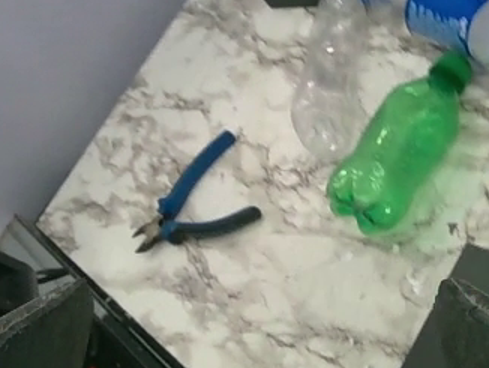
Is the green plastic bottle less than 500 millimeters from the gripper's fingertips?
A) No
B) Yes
B
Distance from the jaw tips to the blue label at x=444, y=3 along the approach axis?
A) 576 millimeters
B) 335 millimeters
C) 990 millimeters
B
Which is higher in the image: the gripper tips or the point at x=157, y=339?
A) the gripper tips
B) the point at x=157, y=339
A
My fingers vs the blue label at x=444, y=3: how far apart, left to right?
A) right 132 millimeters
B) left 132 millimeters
A
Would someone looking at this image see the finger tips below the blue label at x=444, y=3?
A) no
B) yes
B
